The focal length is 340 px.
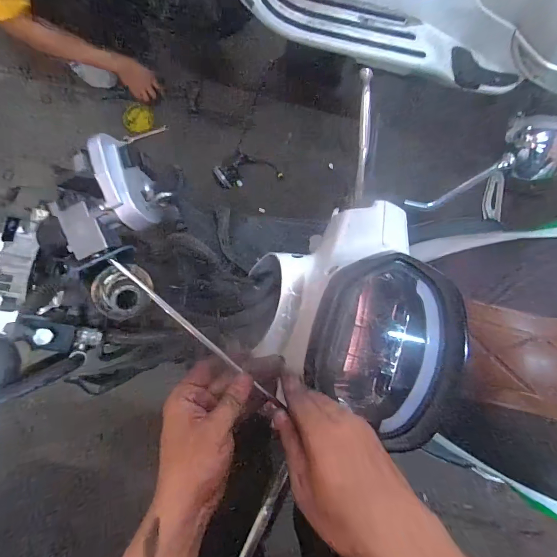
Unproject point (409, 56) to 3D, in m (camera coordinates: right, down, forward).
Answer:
(0.316, -0.537, 0.780)

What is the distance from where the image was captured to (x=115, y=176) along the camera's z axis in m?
0.263

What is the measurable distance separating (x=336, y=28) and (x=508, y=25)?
0.361 metres

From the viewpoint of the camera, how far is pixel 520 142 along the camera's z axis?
1.640 feet

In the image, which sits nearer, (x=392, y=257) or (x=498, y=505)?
(x=392, y=257)

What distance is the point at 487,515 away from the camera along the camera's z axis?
118.4 centimetres

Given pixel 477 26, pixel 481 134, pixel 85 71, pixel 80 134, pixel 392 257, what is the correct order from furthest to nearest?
1. pixel 80 134
2. pixel 85 71
3. pixel 481 134
4. pixel 477 26
5. pixel 392 257

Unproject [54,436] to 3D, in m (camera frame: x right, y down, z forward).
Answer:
(-0.763, 0.530, 1.188)

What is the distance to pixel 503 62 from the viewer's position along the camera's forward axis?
72.3 cm

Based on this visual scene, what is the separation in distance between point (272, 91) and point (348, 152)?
1.055 feet

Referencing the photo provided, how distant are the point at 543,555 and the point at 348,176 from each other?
1281mm

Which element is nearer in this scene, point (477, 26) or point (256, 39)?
point (477, 26)

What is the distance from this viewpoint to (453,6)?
70.0 cm

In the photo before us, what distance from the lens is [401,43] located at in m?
0.758

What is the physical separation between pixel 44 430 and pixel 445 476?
1.394 meters

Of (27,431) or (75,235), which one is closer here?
(75,235)

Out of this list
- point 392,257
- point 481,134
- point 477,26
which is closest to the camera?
point 392,257

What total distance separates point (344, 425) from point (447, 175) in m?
0.976

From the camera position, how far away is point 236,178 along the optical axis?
1.089 m

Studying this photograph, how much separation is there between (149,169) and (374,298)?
945mm

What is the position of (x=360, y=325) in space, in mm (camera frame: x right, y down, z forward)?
(96, 53, 404)

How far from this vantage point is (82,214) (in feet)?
0.929

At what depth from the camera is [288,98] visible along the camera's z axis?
1.027m
